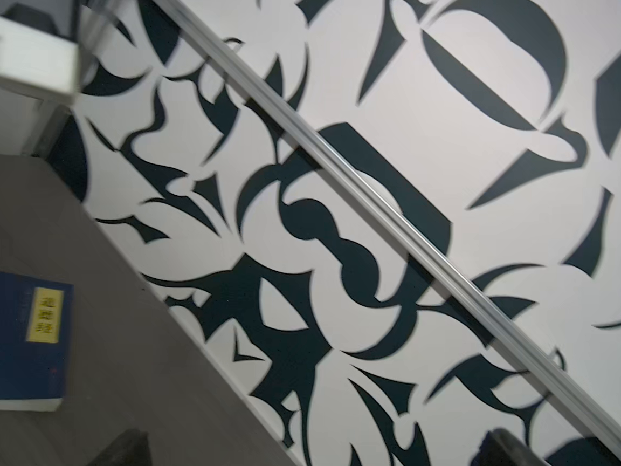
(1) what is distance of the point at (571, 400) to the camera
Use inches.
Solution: About 19.7 inches
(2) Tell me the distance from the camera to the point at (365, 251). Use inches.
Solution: About 23.9 inches
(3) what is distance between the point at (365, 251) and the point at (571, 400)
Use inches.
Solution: About 14.0 inches
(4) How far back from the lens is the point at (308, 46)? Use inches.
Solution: About 23.8 inches
